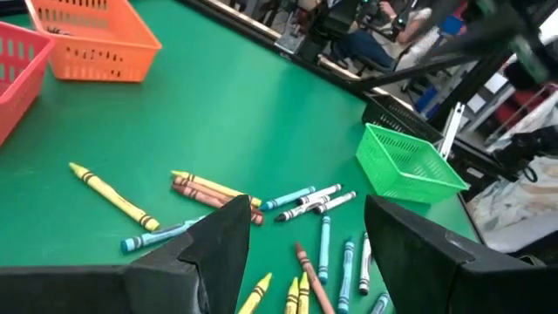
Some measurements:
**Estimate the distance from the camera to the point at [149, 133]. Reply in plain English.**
In camera coordinates, the point at [149, 133] has a depth of 0.292 m.

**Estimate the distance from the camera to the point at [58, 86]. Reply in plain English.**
In camera coordinates, the point at [58, 86] has a depth of 0.282 m.

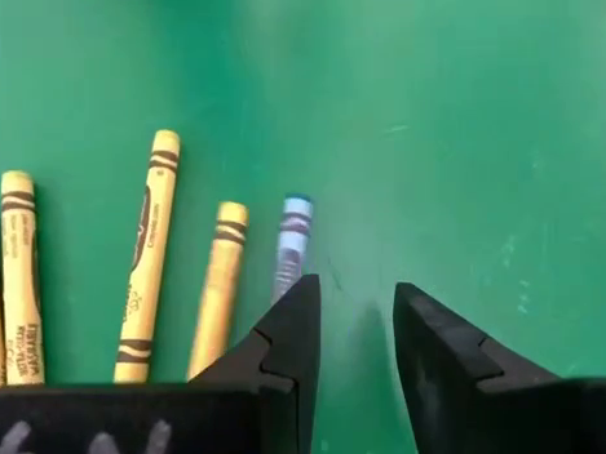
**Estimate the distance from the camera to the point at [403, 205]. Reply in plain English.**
In camera coordinates, the point at [403, 205] has a depth of 0.140 m.

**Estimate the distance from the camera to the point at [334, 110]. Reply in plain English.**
In camera coordinates, the point at [334, 110] has a depth of 0.153 m.

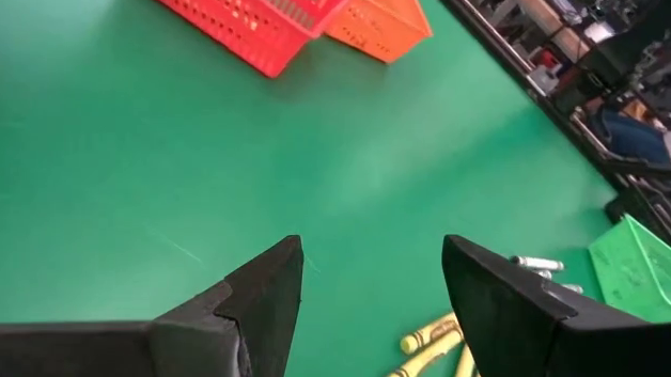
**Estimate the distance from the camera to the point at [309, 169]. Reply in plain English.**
In camera coordinates, the point at [309, 169] has a depth of 0.238 m.

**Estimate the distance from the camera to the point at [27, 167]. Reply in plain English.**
In camera coordinates, the point at [27, 167] has a depth of 0.147 m.

